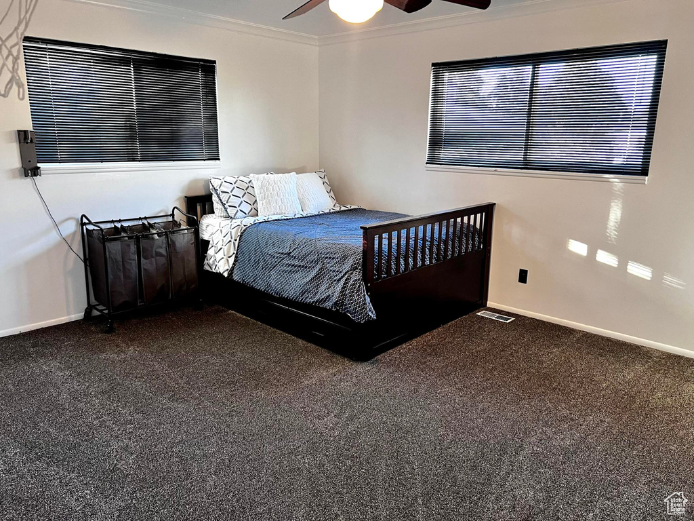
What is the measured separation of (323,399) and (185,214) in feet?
6.56

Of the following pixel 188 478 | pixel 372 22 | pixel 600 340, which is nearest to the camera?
pixel 188 478

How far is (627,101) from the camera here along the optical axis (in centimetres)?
328

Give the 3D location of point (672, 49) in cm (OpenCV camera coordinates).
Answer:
(186, -120, 305)

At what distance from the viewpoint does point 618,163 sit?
337 centimetres

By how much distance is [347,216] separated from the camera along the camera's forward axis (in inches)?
170

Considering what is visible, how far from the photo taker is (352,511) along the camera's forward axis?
1.88m

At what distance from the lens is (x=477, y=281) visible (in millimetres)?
4039

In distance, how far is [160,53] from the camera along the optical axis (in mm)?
3922

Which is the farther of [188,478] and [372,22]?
[372,22]

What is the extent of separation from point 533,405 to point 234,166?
10.0ft

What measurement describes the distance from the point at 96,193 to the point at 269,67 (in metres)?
1.83

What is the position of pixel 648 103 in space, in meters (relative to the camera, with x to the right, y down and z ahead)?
(1.81, -0.94, 3.20)

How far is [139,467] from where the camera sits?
6.95 feet

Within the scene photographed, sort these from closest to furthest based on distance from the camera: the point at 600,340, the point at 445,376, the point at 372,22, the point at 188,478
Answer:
1. the point at 188,478
2. the point at 445,376
3. the point at 600,340
4. the point at 372,22

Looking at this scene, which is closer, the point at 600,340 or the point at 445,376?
the point at 445,376

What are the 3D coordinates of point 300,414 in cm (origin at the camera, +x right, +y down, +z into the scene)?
(-22, 73, 253)

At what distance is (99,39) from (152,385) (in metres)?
2.36

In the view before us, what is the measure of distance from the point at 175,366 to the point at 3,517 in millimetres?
1269

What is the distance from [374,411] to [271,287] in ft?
4.47

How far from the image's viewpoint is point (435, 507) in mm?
1904

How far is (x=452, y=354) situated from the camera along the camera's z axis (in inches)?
128

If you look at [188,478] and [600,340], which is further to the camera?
[600,340]
